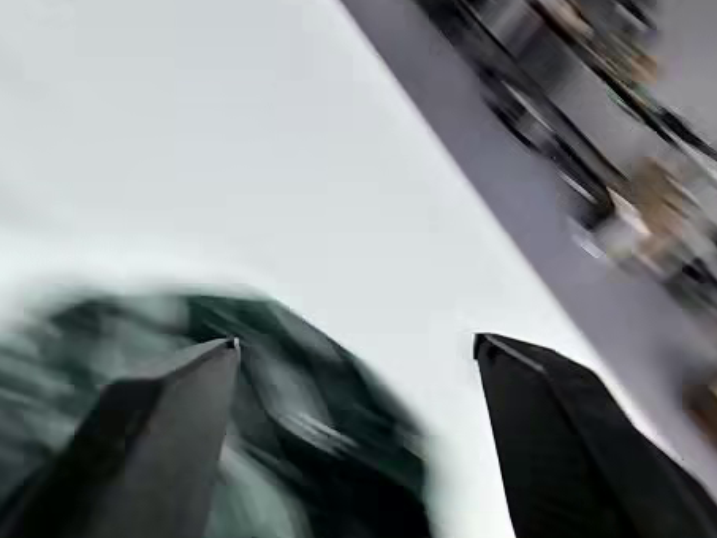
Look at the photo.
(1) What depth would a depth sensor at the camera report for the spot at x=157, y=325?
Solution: 7.2 inches
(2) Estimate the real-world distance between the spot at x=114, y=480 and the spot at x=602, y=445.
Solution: 2.4 inches
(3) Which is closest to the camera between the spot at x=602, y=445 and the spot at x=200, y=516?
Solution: The spot at x=602, y=445
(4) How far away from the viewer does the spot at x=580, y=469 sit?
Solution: 2.4 inches
